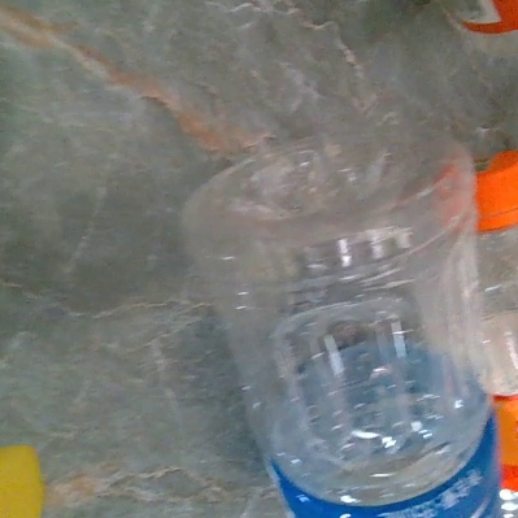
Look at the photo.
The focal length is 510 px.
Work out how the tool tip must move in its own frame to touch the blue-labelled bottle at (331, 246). 0.3 in to the right, then 1.4 in up, then 0.6 in forward
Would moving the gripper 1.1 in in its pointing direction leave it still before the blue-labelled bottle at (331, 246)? No
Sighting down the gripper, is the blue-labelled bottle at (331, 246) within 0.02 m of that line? No
